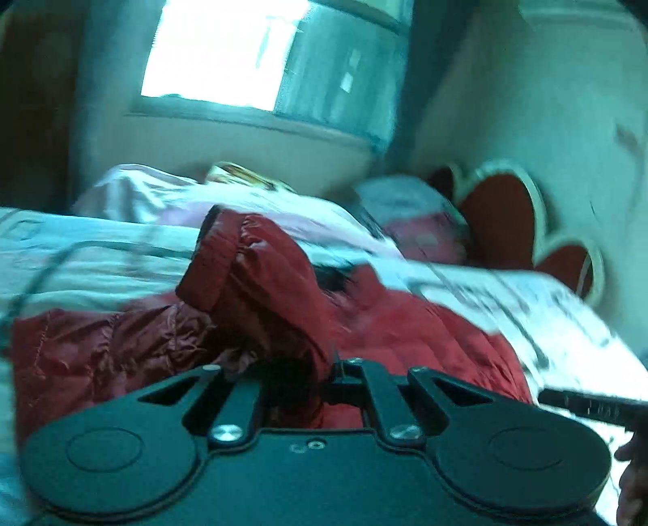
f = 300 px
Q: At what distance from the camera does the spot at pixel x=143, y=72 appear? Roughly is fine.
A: 1100 mm
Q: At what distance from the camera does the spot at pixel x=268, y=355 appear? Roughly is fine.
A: 104 mm
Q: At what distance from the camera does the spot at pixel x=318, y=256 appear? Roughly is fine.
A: 531 mm
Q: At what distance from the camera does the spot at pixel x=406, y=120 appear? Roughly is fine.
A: 1554 mm
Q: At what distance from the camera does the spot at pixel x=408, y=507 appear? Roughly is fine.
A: 40 mm
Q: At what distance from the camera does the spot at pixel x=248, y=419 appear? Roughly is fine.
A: 67 mm
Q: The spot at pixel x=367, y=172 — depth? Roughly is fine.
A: 1767 mm
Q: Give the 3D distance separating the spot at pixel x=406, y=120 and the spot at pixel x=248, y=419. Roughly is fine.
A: 1836 mm
